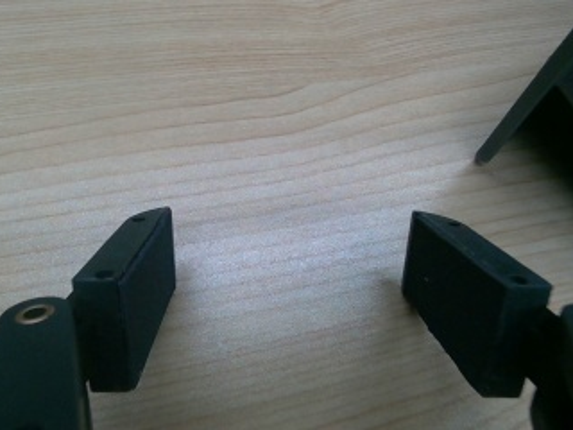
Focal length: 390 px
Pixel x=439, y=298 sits 0.082 metres from the camera.
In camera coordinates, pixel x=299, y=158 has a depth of 0.132 metres.
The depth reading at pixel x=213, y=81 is 0.146 metres.
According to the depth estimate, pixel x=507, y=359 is 0.067 metres from the camera.
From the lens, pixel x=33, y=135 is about 0.127 metres away.
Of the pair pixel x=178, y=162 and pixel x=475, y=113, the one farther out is pixel x=475, y=113.
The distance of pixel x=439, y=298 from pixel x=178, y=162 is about 0.088 metres.
